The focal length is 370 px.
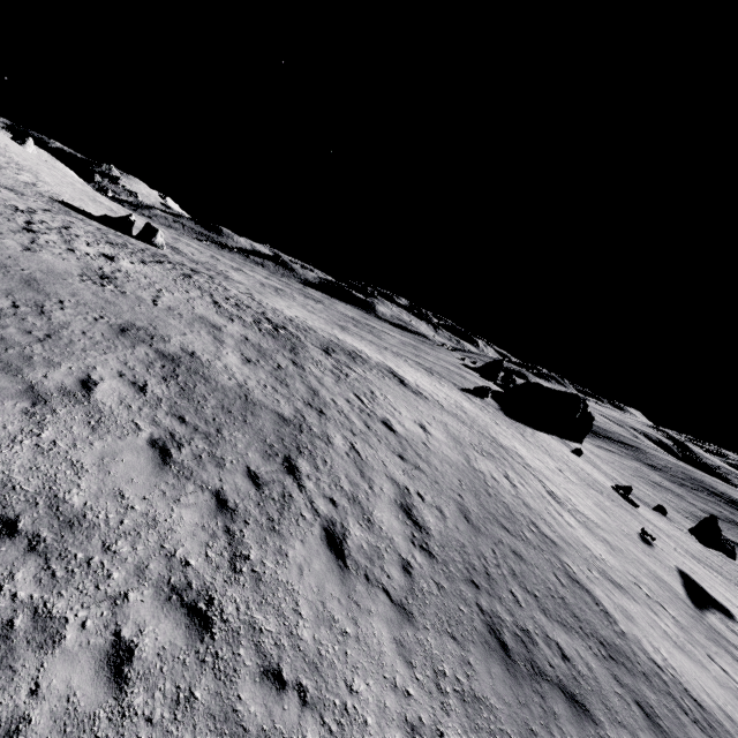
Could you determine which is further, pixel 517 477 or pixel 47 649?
pixel 517 477

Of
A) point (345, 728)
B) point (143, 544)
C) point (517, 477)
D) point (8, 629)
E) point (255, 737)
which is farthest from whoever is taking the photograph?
point (517, 477)

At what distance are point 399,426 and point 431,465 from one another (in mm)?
2673

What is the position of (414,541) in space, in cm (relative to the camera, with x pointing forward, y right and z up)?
(953, 118, -445)

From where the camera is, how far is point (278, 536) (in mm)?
7254

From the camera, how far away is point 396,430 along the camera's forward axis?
15.6 m

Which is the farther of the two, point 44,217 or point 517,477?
point 44,217

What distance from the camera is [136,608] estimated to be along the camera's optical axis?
4.93 metres

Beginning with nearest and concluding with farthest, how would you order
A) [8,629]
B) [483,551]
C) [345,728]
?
[8,629] < [345,728] < [483,551]

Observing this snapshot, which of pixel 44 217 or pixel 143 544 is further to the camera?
pixel 44 217

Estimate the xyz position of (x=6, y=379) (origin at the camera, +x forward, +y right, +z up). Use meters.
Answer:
(6.97, -6.85, -0.21)

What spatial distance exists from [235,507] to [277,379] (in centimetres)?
722

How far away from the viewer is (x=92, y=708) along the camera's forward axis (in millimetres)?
3934

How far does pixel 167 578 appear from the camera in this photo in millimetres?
5465

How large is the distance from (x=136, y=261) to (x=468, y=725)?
24789mm

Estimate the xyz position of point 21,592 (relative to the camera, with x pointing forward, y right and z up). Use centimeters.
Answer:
(442, -416, -267)

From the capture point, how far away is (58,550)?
16.4 feet

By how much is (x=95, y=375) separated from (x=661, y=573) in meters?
27.1

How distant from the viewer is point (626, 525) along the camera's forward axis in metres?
26.2

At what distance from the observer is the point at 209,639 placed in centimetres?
509

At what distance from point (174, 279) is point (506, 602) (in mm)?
22361

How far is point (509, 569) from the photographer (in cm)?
1064

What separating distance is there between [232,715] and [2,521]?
12.8ft
